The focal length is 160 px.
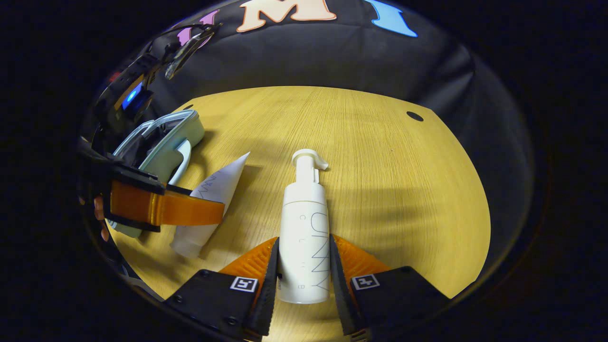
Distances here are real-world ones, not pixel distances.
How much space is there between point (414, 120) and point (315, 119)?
0.996ft

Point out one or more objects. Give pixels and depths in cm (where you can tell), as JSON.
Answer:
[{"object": "suitcase", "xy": [156, 147]}, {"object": "tube", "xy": [223, 184], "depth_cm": 16.3}, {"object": "white pump bottle", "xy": [304, 237], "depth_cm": 11.6}]

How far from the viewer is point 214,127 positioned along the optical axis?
32.5 cm

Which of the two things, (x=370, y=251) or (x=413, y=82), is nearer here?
(x=370, y=251)

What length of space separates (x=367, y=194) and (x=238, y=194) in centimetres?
17.5

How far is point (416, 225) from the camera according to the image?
0.15m

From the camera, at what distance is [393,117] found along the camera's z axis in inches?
13.30

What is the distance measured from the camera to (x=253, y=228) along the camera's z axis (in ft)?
0.54

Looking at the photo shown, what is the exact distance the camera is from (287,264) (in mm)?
102

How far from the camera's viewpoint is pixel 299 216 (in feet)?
0.42

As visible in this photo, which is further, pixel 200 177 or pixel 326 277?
pixel 200 177

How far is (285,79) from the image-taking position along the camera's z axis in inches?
19.91

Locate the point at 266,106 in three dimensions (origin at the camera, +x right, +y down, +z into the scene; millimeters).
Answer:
(-108, -225, 391)

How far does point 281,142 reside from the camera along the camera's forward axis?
271 mm

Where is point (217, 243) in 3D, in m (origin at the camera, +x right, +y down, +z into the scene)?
(-0.107, 0.096, 0.150)

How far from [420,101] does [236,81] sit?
0.84 meters

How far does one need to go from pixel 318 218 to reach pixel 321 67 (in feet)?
1.96

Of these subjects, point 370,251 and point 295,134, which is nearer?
point 370,251
